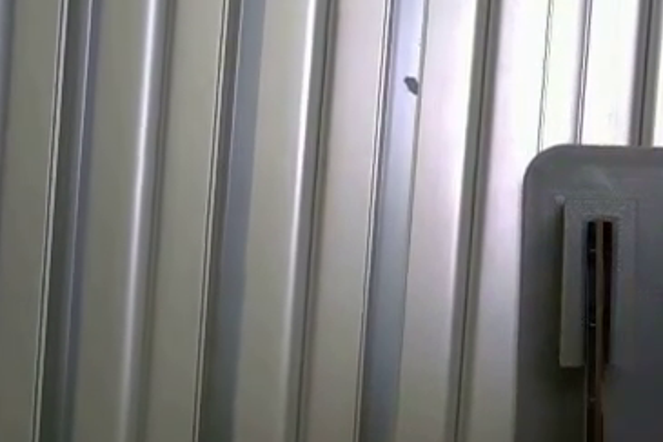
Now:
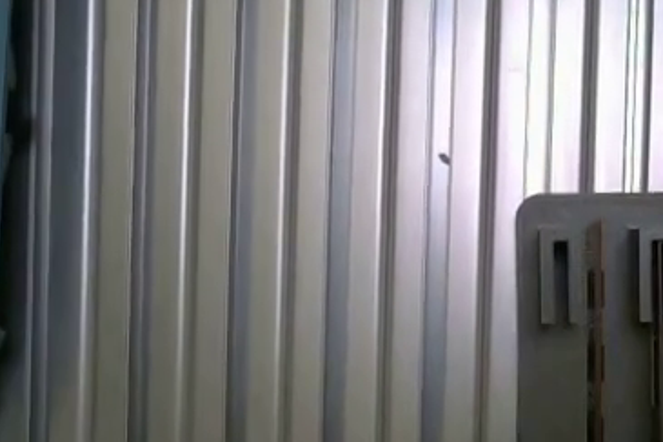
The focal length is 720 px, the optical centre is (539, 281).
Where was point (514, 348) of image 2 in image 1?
[512, 397]
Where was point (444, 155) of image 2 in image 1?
[410, 80]
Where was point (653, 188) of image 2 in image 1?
out of view
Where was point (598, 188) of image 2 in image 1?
[661, 136]
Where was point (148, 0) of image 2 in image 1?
out of view
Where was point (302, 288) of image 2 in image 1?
[170, 283]
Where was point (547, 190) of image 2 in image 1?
[577, 133]
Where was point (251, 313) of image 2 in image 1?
[86, 320]
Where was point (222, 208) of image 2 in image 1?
[47, 147]
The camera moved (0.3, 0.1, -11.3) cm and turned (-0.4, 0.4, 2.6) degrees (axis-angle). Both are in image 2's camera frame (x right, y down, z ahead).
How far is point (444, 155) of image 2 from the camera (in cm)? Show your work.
Match in image 1: (410, 80)
Lens distortion: small
Without the rotation = (410, 80) rotated by (0.4, -0.4, -2.6) degrees = (395, 81)
Shift in y = 81 - 155 = -74 px
Pixels from centre = 81 - 281 = -200 px
Depth = (focal length · move down - pixels from centre · move ahead) / shift = (720 · 0.1 - (-200) · (-11.3)) / (-74) = (72 - 2260) / (-74) = -2188 / (-74) = 29.6 cm
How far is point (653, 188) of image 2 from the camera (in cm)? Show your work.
Match in image 1: out of view, so can't triangulate
Estimated depth ≈ 28.8 cm
